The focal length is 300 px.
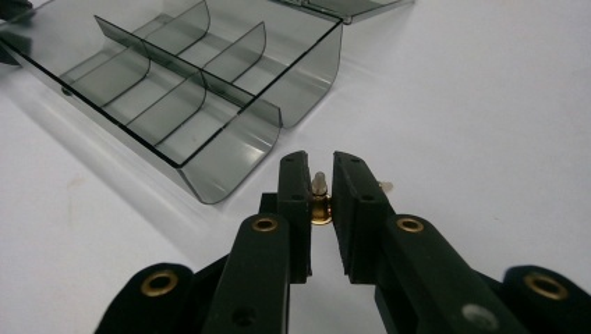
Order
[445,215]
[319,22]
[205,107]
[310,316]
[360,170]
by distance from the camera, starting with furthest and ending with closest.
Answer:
1. [205,107]
2. [319,22]
3. [445,215]
4. [310,316]
5. [360,170]

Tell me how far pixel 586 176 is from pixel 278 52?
0.639ft

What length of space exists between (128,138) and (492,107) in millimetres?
202

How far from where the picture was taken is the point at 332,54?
0.176m

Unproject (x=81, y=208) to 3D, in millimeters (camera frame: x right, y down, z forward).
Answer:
(-116, 22, 163)

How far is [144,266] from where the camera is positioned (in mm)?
143

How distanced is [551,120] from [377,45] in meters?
0.120

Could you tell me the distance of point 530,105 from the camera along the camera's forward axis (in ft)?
0.600

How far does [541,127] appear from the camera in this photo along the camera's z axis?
0.173 metres

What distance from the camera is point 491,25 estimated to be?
9.06 inches

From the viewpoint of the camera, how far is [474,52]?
0.214m

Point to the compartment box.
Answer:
[209,131]

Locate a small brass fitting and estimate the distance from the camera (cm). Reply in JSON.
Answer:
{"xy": [319, 206], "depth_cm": 9.6}

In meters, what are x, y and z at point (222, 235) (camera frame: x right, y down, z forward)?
(-0.036, 0.034, 0.149)

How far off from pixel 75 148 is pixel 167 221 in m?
0.088

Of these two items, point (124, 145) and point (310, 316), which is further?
point (124, 145)

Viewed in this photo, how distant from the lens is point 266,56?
22.2 cm

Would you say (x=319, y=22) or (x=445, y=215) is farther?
(x=319, y=22)

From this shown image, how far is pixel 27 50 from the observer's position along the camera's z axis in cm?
20.3
